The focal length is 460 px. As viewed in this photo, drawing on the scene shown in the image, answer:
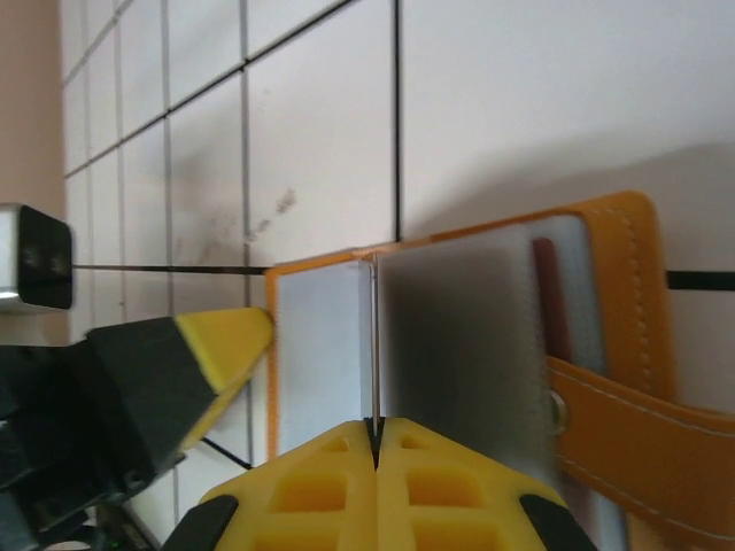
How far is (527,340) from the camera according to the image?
0.339 feet

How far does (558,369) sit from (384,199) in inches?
3.20

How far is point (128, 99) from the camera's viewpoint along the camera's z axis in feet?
1.131

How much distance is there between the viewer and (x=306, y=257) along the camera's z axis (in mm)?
188

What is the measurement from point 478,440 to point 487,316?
31 mm

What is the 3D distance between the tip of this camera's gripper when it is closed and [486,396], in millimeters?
33

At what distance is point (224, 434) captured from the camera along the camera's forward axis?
9.81 inches

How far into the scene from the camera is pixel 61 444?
0.157 metres

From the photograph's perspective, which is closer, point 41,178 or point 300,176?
point 300,176

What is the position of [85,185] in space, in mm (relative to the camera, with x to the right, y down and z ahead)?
(-281, -95, 448)

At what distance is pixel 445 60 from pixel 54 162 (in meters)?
0.583

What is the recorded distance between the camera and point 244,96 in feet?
0.725

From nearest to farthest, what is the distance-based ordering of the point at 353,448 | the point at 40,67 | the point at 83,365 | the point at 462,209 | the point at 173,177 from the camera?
the point at 353,448, the point at 462,209, the point at 83,365, the point at 173,177, the point at 40,67

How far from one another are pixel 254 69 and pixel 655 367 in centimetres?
20.3

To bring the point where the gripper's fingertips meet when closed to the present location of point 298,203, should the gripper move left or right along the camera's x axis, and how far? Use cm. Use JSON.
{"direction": "left", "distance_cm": 3.1}

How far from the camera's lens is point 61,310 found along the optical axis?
0.662 feet

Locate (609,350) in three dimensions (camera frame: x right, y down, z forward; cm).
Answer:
(5.3, 1.5, 9.8)

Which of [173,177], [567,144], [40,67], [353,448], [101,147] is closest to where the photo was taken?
[353,448]

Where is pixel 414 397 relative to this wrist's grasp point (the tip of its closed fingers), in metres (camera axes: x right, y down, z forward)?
(0.011, -0.002, 0.034)

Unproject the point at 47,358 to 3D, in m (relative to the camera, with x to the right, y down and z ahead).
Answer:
(-0.121, 0.030, 0.170)

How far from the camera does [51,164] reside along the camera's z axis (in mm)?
547

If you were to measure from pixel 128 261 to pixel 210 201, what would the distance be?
15.2 centimetres

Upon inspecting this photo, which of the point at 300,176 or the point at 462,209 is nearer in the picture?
the point at 462,209

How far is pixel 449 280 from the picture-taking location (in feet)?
0.389

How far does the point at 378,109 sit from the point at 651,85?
3.31 inches

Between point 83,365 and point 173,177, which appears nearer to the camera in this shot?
point 83,365

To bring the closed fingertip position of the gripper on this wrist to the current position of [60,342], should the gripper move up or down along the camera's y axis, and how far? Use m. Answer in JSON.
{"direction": "down", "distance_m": 0.040}
